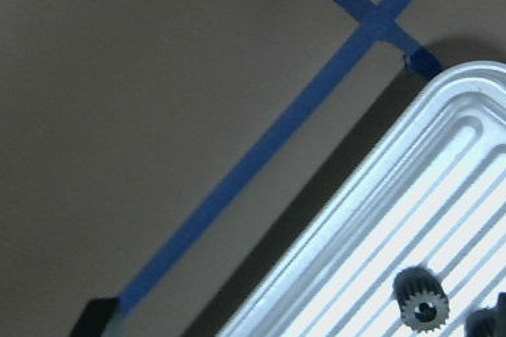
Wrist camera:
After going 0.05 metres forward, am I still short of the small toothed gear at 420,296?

yes

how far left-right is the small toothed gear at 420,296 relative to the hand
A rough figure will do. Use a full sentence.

Laterally, the small toothed gear at 420,296 lies away from the gripper tips by 0.06 metres to the right.

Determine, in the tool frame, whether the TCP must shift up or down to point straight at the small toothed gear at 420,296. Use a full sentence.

To aim directly at the small toothed gear at 420,296, the end effector must shift, in its own frame, down.

